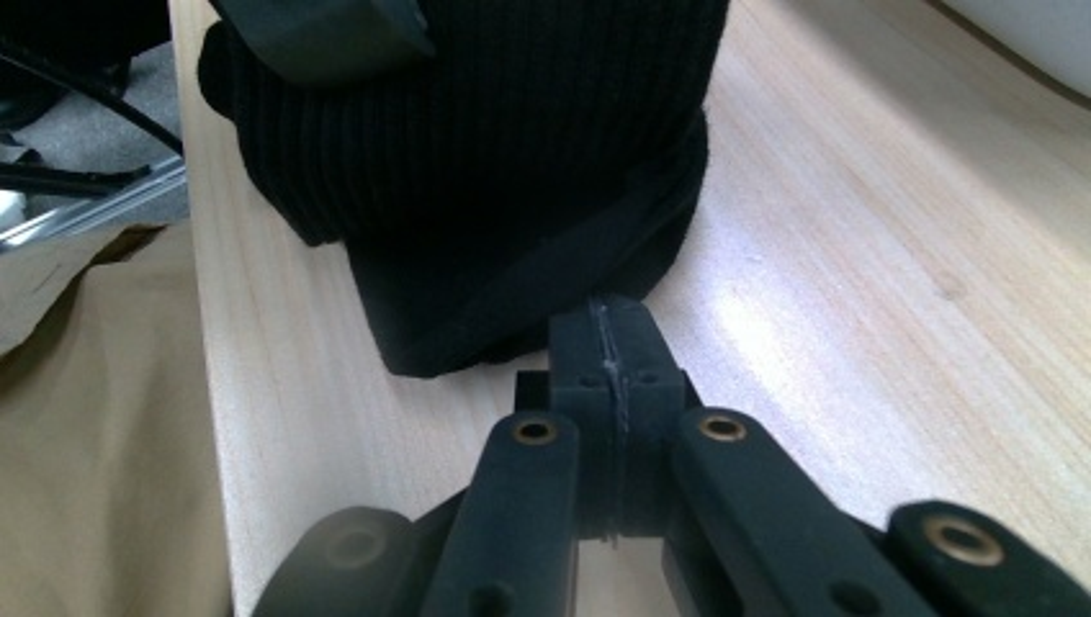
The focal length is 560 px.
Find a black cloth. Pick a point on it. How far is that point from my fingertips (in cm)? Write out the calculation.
Where the fingertips would meet: pixel (589, 340), depth ≈ 11.2 cm
Black cloth: pixel (497, 168), depth ≈ 9.5 cm
Forward = object depth − fingertip depth = 9.5 − 11.2 = -1.7 cm
Right of the fingertips ≈ -1.7 cm
Down from the fingertips ≈ -3.0 cm
Total distance = √(forward² + right² + down²) = √((-1.7)² + (-1.7)² + (-3.0)²) = 3.8 cm
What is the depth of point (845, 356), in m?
0.11
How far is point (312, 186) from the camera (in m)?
0.09
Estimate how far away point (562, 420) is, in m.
0.07
